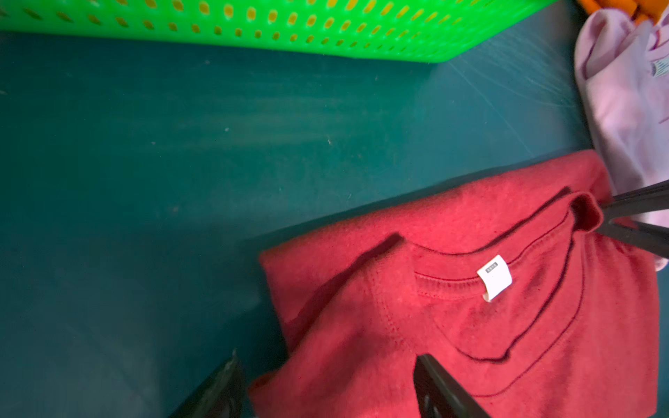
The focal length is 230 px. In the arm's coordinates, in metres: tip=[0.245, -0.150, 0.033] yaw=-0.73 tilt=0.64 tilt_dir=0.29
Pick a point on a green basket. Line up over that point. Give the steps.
Green basket: at (426, 31)
Where the gripper would land: (327, 343)
Error right in the picture ≈ 0.043 m
Error up in the picture ≈ 0.133 m
Picture right, in the arm's axes = (cos(yaw), sin(yaw)) = (cos(-0.73), sin(-0.73)) = (0.745, -0.667)
Picture up, in the arm's axes = (-sin(yaw), cos(yaw)) = (0.667, 0.745)
Move = error right × picture right + error up × picture up = 0.043 × (0.745, -0.667) + 0.133 × (0.667, 0.745) = (0.121, 0.070) m
Goal = tip + move = (0.245, -0.150) + (0.121, 0.070) = (0.366, -0.080) m
Length of the move = √(0.121² + 0.070²) = 0.140 m
Lined up before the move (within 0.02 m)? 0.140 ≥ 0.02, so no
